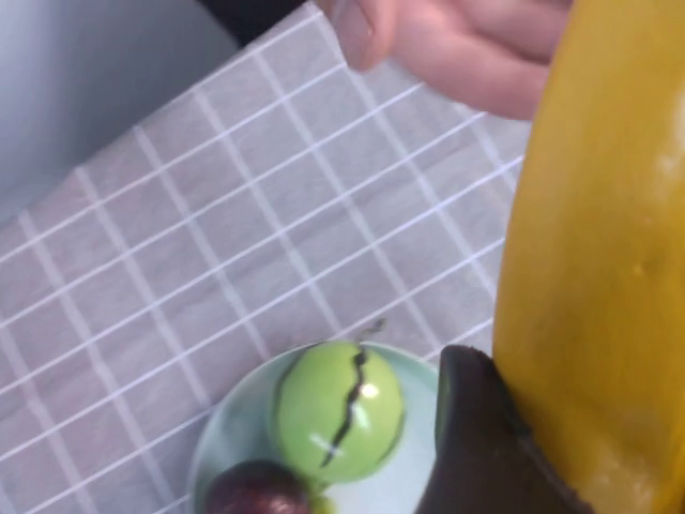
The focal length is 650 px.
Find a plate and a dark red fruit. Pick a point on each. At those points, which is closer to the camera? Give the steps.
Plate: at (233, 438), depth ≈ 40.9 cm
Dark red fruit: at (258, 486), depth ≈ 35.4 cm
Comparison: 35.4 < 40.9
Closer: dark red fruit
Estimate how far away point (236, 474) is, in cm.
36.2
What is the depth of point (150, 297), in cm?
44.2
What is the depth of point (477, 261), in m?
0.419
